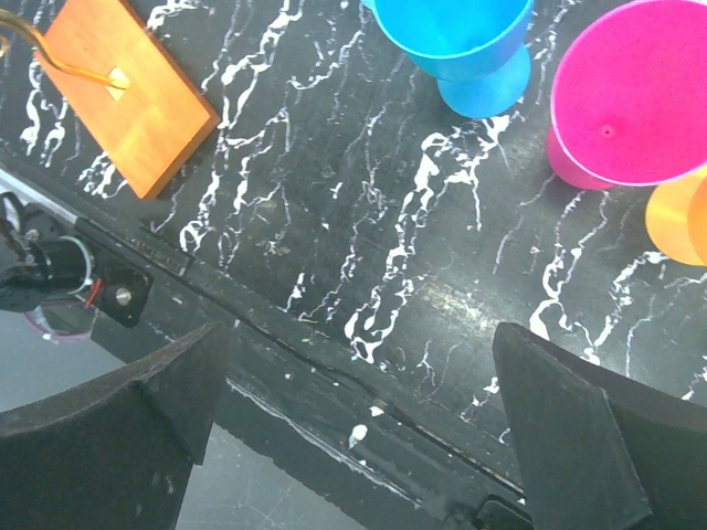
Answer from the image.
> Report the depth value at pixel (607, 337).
379 millimeters
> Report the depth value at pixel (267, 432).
500 millimeters
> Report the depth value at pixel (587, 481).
85 millimeters
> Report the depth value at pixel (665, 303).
362 millimeters
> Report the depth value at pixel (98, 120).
509 millimeters
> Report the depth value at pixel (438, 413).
438 millimeters
